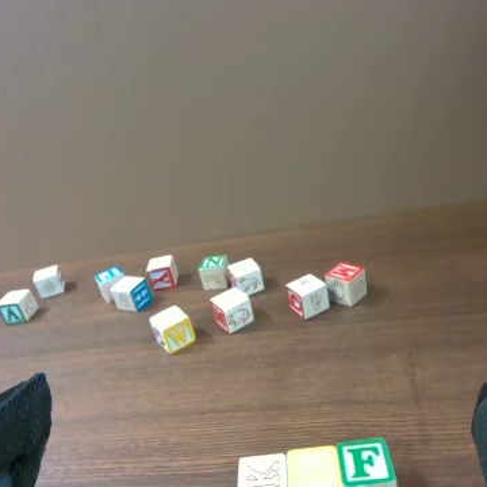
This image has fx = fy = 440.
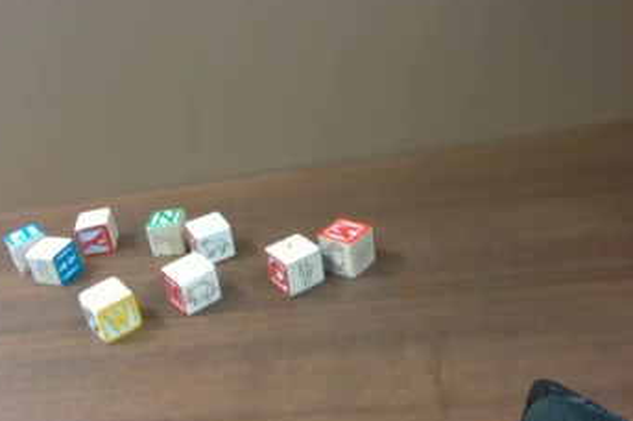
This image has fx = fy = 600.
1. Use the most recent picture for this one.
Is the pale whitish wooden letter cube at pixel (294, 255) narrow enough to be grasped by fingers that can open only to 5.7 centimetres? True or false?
true
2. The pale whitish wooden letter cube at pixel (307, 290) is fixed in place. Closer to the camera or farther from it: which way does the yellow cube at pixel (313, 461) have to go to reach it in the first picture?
farther
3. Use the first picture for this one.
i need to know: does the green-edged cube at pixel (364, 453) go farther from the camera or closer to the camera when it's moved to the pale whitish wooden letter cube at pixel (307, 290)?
farther
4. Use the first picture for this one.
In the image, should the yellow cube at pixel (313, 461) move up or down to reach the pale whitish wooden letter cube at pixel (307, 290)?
up
